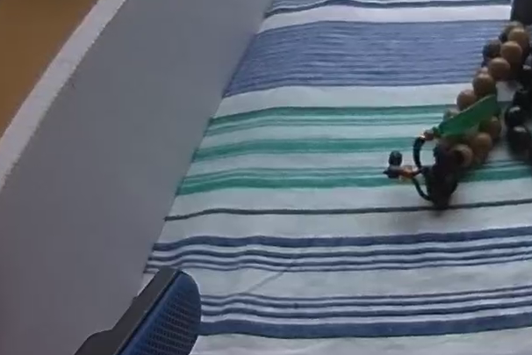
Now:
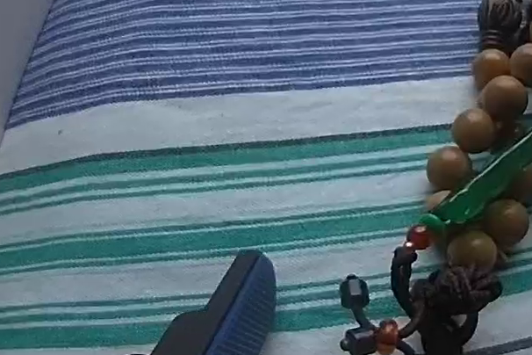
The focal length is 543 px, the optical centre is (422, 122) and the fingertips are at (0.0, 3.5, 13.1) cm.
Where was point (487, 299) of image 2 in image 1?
[465, 174]
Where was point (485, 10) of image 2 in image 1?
[486, 50]
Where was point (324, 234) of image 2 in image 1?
[387, 147]
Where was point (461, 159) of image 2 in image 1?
[458, 111]
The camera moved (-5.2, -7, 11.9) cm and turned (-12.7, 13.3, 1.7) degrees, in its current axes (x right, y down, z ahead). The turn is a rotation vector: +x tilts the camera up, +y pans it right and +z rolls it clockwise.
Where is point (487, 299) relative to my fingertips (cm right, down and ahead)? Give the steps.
Same point in image 1: (465, 174)
Lens distortion: small
Corrected for the turn = (465, 174) rotated by (12.7, -13.3, -1.7) degrees = (337, 53)
Shift in y = 53 - 299 = -246 px
Pixels from centre = 53 - 122 = -69 px
Depth = (focal length * move down - pixels from centre * move ahead) / shift = (543 * (-7) - (-69) * 11.9) / (-246) = (-3801 - (-821.1)) / (-246) = -2979.9 / (-246) = 12.1 cm
Right of the camera ≈ 1.5 cm
Down from the camera ≈ 4.1 cm
Offset = (right, down, depth) - fingertips = (1.5, 4.1, 12.1) - (0.0, 3.5, 13.1) = (1.5, 0.6, -1.0) cm
Between the fingers? yes
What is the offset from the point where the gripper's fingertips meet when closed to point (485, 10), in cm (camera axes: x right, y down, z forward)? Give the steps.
Same point in image 1: (486, 50)
Lens distortion: small
Corrected for the turn = (486, 50) rotated by (12.7, -13.3, -1.7) degrees = (355, -79)
Shift in x = 355 - 485 = -130 px
Pixels from centre = 355 - 422 = -67 px
Depth = (focal length * move right - pixels from centre * move ahead) / shift = (543 * (-5.2) - (-67) * 11.9) / (-130) = (-2823.6 - (-797.3)) / (-130) = -2026.3 / (-130) = 15.6 cm
Right of the camera = (x - centre x) * depth / focal length = (485 - 422) * 15.6 / 543 = 1.8 cm
Down from the camera = (y - centre y) * depth / focal length = (10 - 122) * 15.6 / 543 = -3.2 cm
Offset = (right, down, depth) - fingertips = (1.8, -3.2, 15.6) - (0.0, 3.5, 13.1) = (1.8, -6.7, 2.5) cm
Between the fingers? no
